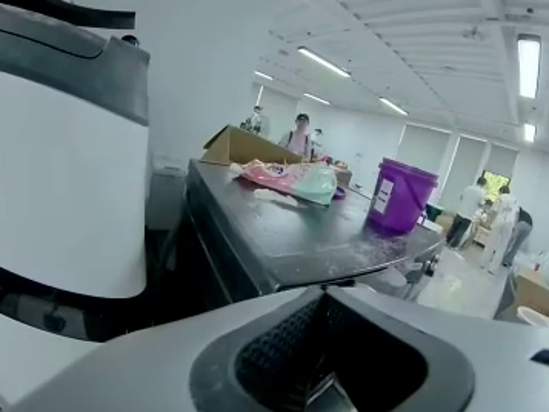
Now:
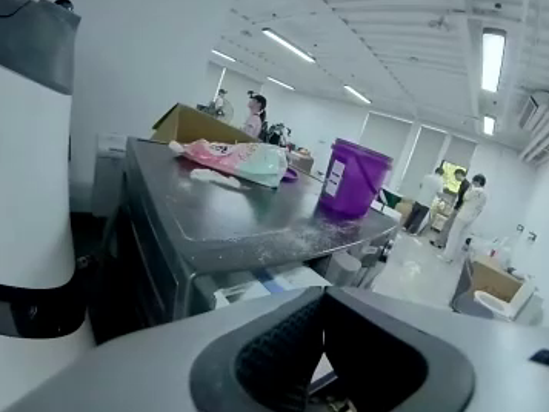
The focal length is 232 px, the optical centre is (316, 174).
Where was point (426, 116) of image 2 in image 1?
[465, 125]
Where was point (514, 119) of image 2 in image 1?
out of view
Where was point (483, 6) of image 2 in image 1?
[515, 13]
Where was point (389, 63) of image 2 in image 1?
[425, 74]
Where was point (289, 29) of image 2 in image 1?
[324, 47]
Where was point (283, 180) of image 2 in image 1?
[334, 198]
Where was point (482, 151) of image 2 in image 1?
[524, 159]
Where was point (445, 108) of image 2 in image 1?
[483, 116]
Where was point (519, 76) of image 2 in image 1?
out of view
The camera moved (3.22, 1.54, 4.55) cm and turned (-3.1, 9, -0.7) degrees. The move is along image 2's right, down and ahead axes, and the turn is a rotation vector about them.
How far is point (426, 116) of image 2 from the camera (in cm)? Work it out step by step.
Same point in image 1: (465, 125)
Lens distortion: too large to triangulate
Depth ≈ 394.6 cm
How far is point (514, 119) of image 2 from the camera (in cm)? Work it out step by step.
Same point in image 1: out of view, so can't triangulate
Depth ≈ 310.1 cm
